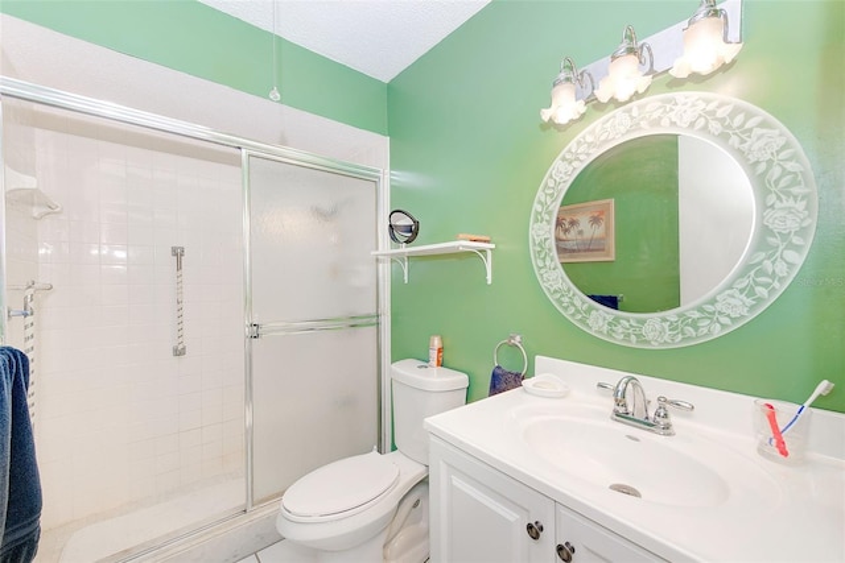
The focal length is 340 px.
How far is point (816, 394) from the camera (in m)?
0.75
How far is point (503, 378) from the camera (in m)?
1.34
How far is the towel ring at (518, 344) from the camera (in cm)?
136.3
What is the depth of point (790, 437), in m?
0.76
